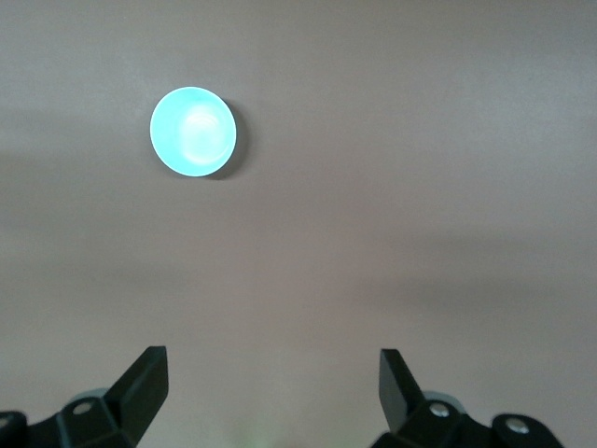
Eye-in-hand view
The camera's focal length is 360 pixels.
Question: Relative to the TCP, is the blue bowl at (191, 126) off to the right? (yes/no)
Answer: no

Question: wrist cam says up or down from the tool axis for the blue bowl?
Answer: Nudge it up.

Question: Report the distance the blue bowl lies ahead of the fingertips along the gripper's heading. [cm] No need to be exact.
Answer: 38 centimetres or so.

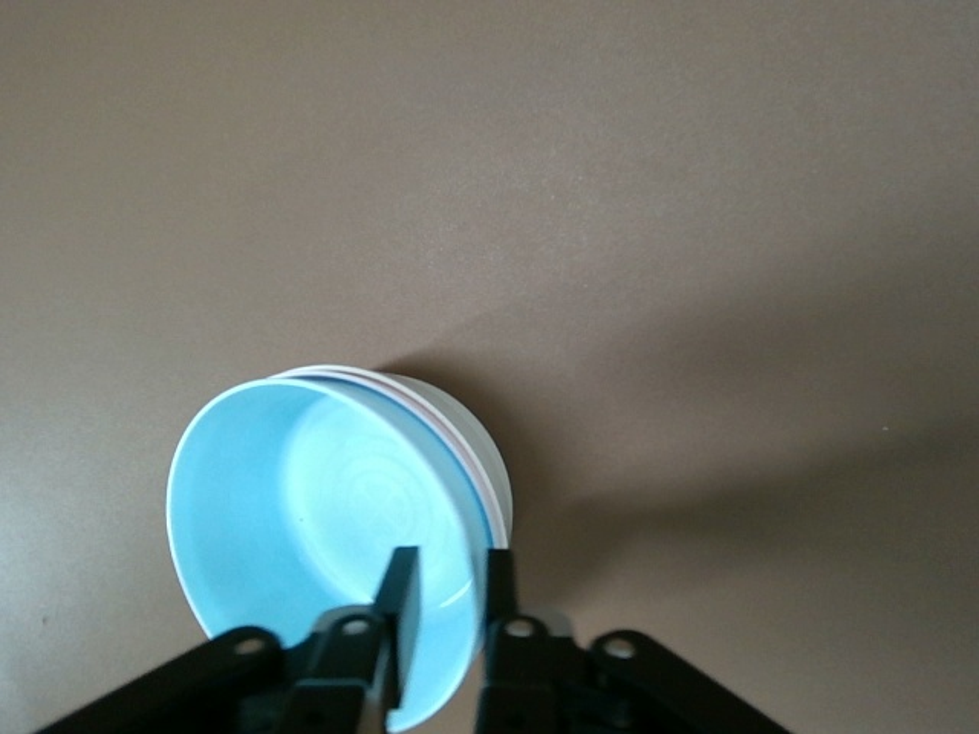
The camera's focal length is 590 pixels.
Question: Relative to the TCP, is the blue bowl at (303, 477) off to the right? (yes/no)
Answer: no

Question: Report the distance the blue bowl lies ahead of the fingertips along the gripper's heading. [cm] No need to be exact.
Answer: 7 centimetres or so.

